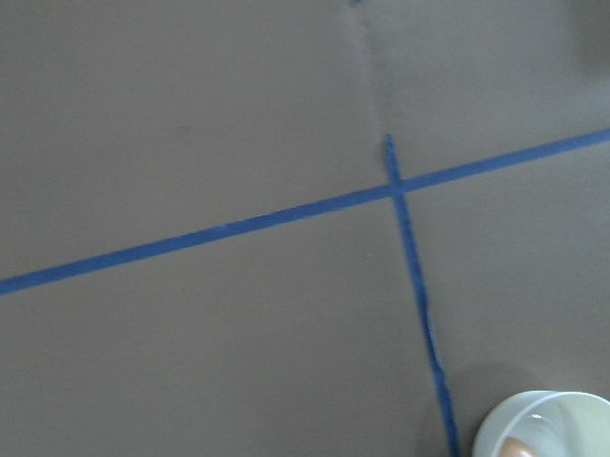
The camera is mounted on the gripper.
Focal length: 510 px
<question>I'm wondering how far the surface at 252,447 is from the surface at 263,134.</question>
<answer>9.0 inches</answer>
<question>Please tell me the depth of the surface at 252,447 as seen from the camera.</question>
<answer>14.3 inches</answer>
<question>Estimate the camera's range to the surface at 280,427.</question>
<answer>14.4 inches</answer>
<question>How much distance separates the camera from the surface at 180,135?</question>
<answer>14.3 inches</answer>
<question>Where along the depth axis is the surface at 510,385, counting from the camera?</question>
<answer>15.8 inches</answer>
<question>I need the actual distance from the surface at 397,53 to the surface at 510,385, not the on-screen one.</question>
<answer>10.9 inches</answer>
